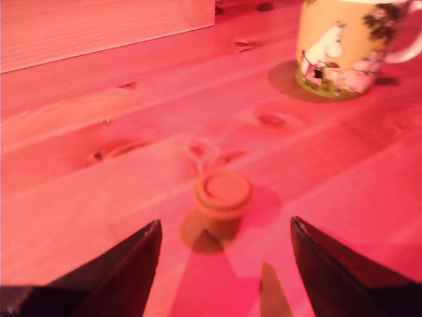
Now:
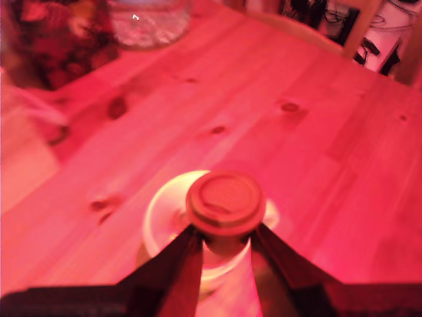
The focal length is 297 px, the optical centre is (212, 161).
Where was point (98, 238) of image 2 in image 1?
[238, 57]
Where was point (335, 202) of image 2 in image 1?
out of view
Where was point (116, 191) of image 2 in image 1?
[257, 40]
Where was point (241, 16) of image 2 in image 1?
out of view
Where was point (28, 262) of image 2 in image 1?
[180, 58]
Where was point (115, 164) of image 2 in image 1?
[259, 29]
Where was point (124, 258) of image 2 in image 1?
[259, 70]
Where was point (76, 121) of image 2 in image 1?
[230, 9]
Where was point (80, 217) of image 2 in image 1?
[225, 47]
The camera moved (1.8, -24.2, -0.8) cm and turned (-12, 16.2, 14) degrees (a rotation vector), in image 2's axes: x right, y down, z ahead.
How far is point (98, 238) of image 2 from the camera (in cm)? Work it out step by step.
In image 1: (238, 57)
Lens distortion: small
Corrected for the turn = (238, 57) rotated by (12, -16.2, -14) degrees = (114, -17)
Shift in y = -17 - 238 = -255 px
Pixels from centre = -17 - 161 = -178 px
Depth = (focal length × move down - pixels from centre × move ahead) / shift = (297 × (-24.2) - (-178) × (-0.8)) / (-255) = (-7187.4 - 142.4) / (-255) = -7329.8 / (-255) = 28.7 cm
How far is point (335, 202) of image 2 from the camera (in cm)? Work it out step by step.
In image 1: out of view, so can't triangulate
Estimated depth ≈ 32.7 cm
